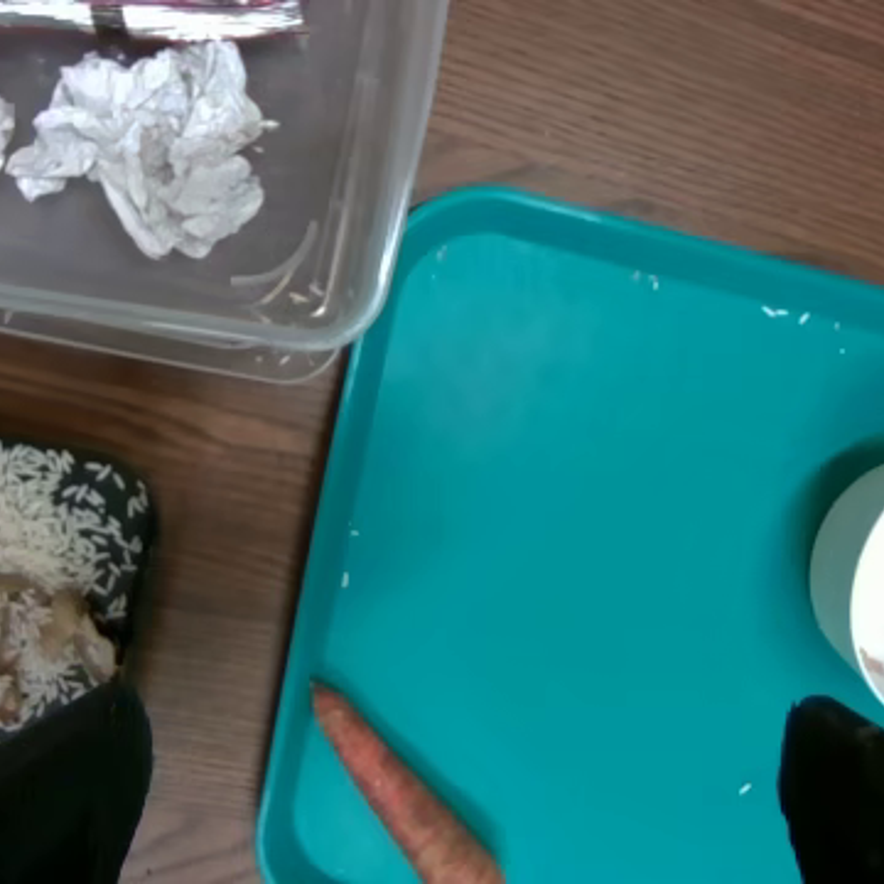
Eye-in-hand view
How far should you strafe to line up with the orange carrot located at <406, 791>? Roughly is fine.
Left 1 inch.
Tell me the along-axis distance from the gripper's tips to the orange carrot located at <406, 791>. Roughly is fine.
6 inches.
